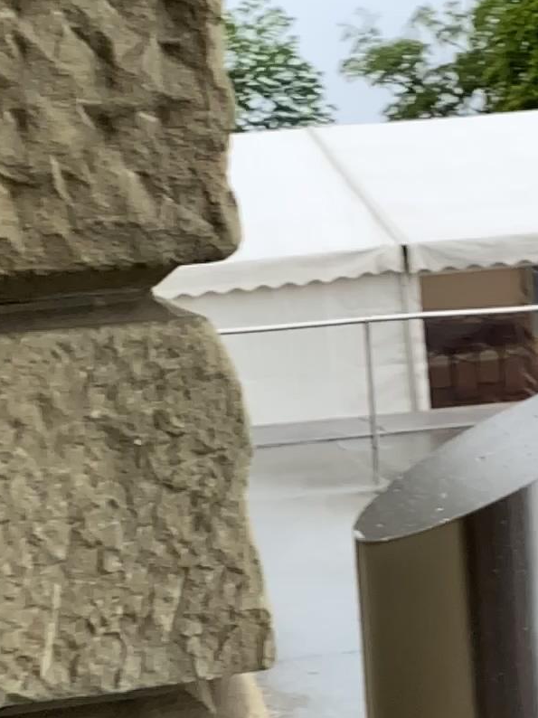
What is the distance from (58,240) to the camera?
174cm

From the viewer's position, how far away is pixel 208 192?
177cm

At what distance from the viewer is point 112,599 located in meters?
1.79

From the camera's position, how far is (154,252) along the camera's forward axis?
1.77 metres

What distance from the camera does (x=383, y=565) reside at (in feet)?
7.23

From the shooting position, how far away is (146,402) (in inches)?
70.2

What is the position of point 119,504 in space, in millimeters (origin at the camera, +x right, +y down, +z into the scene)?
(-181, 177, 1786)

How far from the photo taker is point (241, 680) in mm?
1838

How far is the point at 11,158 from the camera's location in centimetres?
173

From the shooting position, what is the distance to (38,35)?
1724mm
